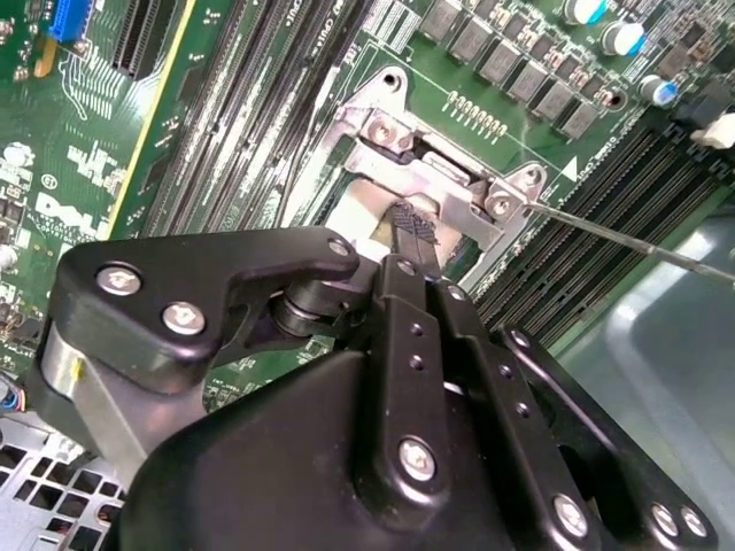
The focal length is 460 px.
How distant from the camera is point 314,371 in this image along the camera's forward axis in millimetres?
79

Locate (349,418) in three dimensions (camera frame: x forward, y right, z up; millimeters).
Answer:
(73, -3, -23)

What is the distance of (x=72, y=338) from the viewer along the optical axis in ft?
0.221

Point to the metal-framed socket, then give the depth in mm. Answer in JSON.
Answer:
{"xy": [447, 177], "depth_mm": 145}

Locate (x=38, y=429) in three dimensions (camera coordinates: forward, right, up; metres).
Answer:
(0.242, -0.176, -0.084)

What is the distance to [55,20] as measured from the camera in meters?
0.120

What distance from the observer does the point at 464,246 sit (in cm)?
16.1

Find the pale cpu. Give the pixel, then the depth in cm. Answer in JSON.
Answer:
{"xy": [358, 217], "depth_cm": 15.1}

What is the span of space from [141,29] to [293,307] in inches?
3.38

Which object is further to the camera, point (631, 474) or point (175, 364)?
point (631, 474)

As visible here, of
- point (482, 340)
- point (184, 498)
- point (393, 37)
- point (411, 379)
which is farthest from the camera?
point (393, 37)

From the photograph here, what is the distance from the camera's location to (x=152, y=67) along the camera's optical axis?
131 millimetres

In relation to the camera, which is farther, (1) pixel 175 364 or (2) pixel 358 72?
(2) pixel 358 72

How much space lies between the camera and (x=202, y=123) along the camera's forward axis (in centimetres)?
14.0

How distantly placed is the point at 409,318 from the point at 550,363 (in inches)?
1.78

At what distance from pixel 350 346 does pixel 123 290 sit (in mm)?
53

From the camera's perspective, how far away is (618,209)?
0.154 meters

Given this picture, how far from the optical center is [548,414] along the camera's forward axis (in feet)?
0.347

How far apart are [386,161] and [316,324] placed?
2.35 inches
